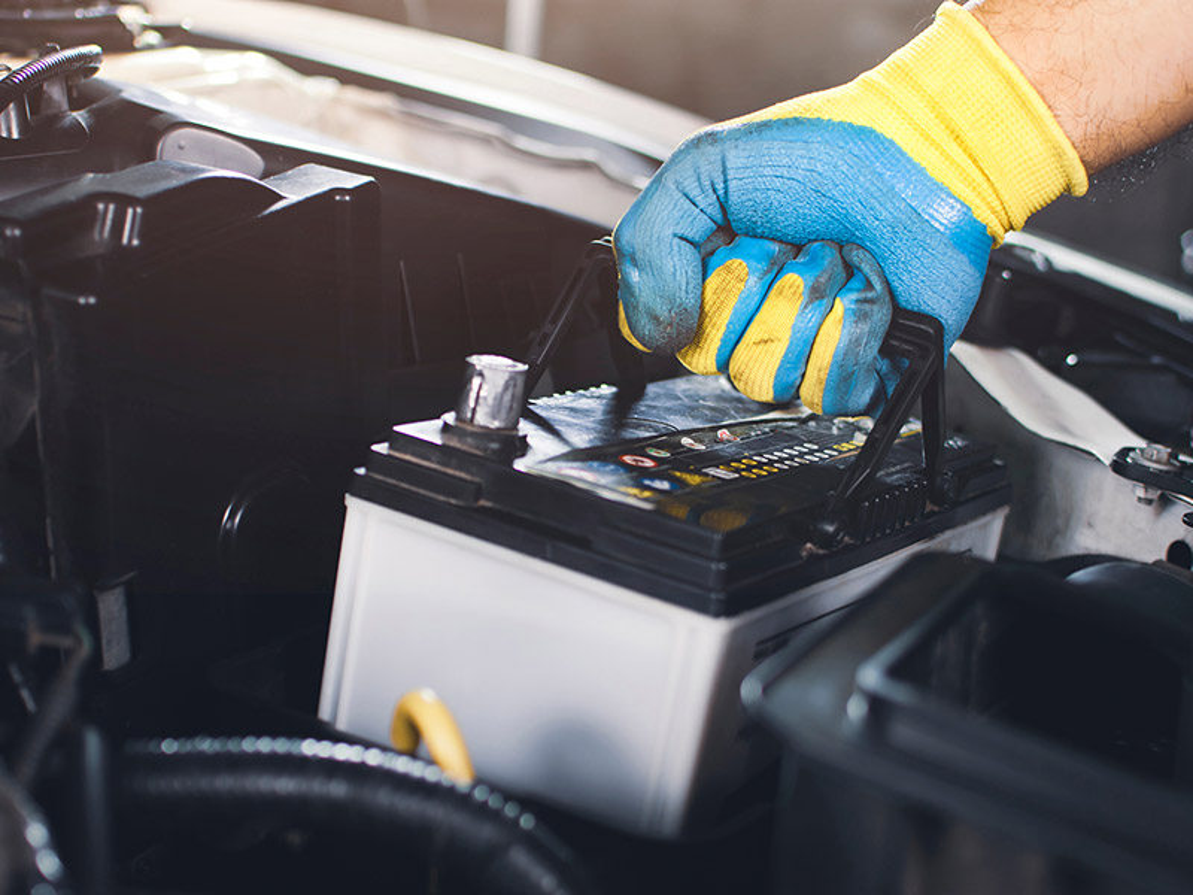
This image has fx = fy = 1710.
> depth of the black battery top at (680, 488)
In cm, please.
It's about 57.8cm away.
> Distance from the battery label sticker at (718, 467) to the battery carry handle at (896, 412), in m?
Around 0.066m, point to point.
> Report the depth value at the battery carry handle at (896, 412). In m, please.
I'd estimate 0.596m.
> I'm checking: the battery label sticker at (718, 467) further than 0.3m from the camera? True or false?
true
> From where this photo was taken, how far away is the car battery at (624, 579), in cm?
The depth is 54.7cm.
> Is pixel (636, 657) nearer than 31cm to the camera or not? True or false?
false
